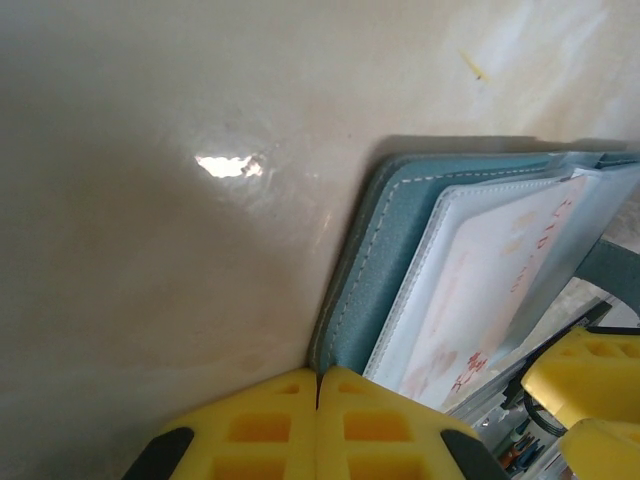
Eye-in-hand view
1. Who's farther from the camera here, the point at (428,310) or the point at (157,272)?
point at (428,310)
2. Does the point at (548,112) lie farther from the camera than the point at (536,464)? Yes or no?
no
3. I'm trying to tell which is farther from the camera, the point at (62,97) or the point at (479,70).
point at (479,70)
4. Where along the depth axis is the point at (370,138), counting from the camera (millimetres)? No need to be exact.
60
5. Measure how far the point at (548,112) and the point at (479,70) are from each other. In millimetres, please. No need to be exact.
36
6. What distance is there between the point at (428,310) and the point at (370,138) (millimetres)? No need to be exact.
48
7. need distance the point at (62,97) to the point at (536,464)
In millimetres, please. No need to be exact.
875
